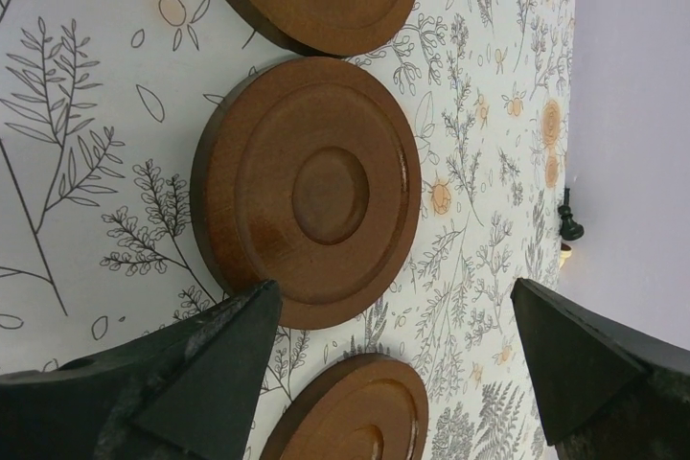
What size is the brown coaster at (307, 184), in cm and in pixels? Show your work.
Physical size ≈ 10.4 cm
Edges: (305, 58), (305, 328)
Size in pixels = 328 - 58 = 270 px
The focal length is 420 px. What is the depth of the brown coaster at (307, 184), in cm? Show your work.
Distance = focal length × physical size / size in pixels = 420 × 10.4 / 270 = 16.2 cm
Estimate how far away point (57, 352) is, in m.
0.115
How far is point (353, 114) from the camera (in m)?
0.174
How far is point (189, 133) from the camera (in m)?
0.134
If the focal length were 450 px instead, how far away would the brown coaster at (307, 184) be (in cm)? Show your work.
Distance = focal length × physical size / size in pixels = 450 × 10.4 / 270 = 17.3 cm
